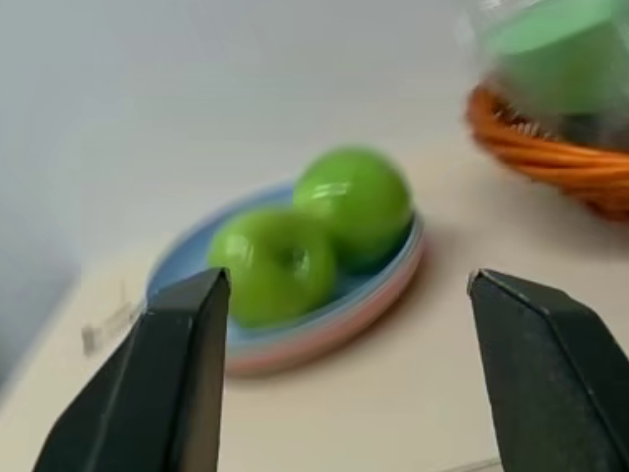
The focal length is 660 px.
**Question:** How far is pixel column 272, row 348 from me, looking through this camera? Answer in centimetres.
**Answer:** 34

**Question:** How far into the scene is pixel column 303, row 279, counting from the camera? Answer in centimetres.
**Answer:** 34

**Question:** Pixel column 355, row 454 or pixel column 550, row 134: which one is farther away from the camera?
**Answer:** pixel column 550, row 134

**Question:** Find the depth of pixel column 520, row 390. Answer in centimetres.
**Answer:** 9

**Question:** I'd like the distance from the camera to pixel column 618, row 207. Answer in centimetres.
**Answer:** 32

**Question:** what is distance of pixel column 330, row 154 to the camera
Answer in centimetres.
**Answer:** 38

**Question:** Not the pixel distance, the real one: how far is pixel column 303, row 279 from pixel column 550, row 134? Answer in centimetres.
**Answer:** 15

